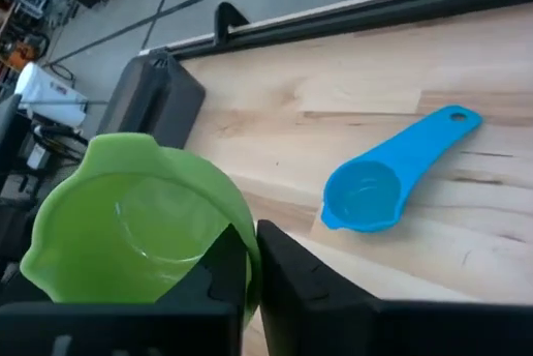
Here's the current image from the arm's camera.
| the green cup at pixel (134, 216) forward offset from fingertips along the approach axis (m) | 0.018 |
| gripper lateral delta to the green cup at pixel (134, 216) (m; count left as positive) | 0.042 |
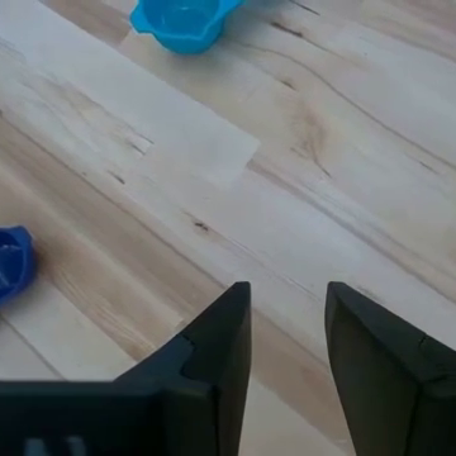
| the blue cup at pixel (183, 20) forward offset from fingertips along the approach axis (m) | 0.243 |
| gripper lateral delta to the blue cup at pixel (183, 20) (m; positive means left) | 0.064 |
